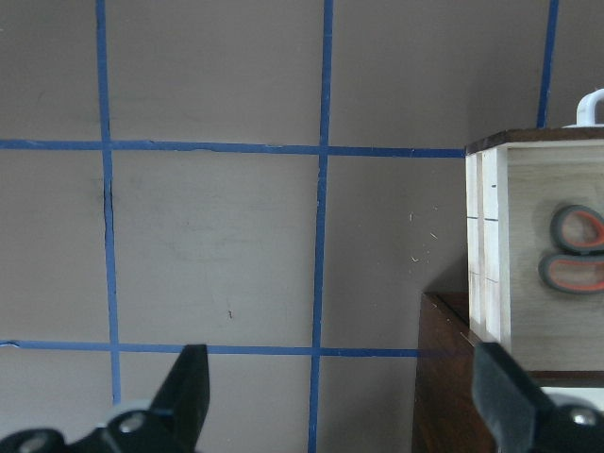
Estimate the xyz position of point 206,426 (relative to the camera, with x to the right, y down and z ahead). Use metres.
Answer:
(-0.122, 0.245, 0.531)

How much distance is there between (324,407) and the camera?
530 mm

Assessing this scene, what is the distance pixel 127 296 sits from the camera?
0.51 meters

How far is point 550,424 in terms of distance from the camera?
0.315 ft

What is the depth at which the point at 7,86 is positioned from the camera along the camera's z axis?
479 millimetres

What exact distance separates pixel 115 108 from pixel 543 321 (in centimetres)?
48.1

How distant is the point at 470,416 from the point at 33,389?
1.621 feet

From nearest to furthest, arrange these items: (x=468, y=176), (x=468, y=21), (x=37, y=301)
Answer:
(x=468, y=176)
(x=468, y=21)
(x=37, y=301)

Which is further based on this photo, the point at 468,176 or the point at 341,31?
the point at 341,31

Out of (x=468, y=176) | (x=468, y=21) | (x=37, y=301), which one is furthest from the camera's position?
(x=37, y=301)

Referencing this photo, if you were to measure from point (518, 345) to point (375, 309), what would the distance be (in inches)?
6.63

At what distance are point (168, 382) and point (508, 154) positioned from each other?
1.171ft

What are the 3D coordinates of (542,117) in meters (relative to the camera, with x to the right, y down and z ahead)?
(0.264, -0.120, 0.487)

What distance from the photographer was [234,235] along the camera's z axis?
0.50 meters

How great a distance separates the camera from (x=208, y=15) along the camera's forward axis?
0.47 metres

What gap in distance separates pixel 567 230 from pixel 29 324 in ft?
1.91

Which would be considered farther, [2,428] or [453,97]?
[2,428]

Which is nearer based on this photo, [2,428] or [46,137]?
[46,137]

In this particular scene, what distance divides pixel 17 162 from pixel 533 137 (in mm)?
523

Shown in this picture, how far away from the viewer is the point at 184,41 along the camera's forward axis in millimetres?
474

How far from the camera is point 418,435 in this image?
0.51m

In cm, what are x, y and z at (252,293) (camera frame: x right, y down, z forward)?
(-6.3, 8.1, 51.1)

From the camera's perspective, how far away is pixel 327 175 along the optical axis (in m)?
0.49
